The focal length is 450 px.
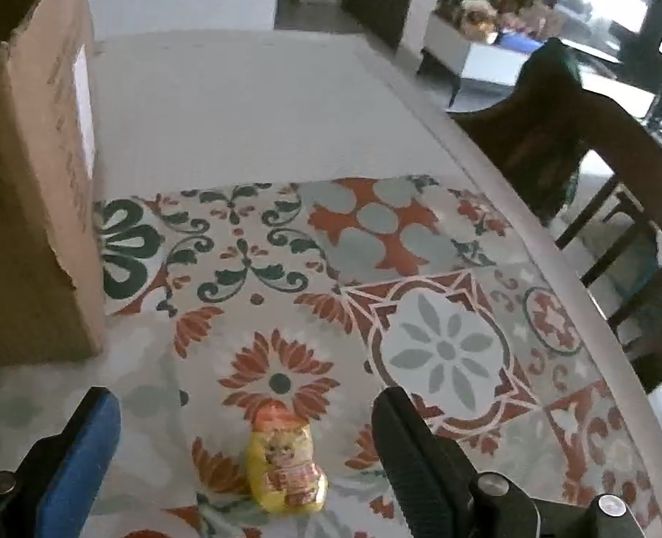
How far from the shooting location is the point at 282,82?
0.393 m

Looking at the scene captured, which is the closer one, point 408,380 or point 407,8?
point 408,380

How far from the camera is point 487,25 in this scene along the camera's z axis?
1798 millimetres

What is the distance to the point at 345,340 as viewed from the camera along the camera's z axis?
22.2cm

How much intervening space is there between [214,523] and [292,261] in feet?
0.473

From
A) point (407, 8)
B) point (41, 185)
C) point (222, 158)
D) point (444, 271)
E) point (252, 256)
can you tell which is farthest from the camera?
point (407, 8)

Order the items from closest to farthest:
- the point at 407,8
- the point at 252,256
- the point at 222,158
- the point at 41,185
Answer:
the point at 41,185
the point at 252,256
the point at 222,158
the point at 407,8

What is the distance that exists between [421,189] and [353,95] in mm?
136

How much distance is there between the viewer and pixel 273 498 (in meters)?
0.150

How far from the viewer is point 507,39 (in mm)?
1873

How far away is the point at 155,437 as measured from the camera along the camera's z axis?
0.550ft

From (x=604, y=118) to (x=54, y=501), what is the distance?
553 mm

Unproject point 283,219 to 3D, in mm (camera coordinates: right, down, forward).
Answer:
(-28, -30, 269)

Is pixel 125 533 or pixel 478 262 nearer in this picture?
pixel 125 533

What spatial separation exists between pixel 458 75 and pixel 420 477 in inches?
88.08

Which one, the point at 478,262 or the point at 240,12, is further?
the point at 240,12

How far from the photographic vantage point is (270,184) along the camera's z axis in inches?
11.36

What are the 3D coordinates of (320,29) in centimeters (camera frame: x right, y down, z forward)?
(-1.3, -153.9, 261.7)

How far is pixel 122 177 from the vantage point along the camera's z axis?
266 millimetres

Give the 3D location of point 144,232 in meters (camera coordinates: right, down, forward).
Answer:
(-0.105, -0.021, 0.240)

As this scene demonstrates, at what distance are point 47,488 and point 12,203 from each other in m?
0.082

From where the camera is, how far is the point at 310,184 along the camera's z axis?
298mm

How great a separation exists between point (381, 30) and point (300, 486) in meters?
3.002
